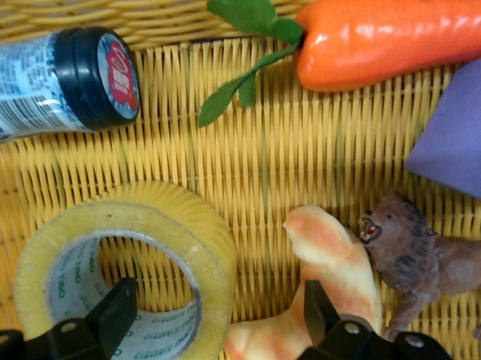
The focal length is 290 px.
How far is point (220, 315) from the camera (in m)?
0.147
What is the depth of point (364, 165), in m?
0.175
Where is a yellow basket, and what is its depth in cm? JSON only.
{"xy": [328, 150], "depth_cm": 17.2}
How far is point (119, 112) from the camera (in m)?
0.140
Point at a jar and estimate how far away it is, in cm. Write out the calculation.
Location: (69, 80)
Opposite edges: (59, 31), (71, 130)
Size in pixels = sqrt((71 - 59)^2 + (130 - 31)^2) = 100 px
True size ≈ 4.4 cm
Depth = focal length * true size / size in pixels = 290 * 4.4 / 100 = 12.8 cm
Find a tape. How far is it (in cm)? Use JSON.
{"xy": [58, 279], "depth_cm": 15.3}
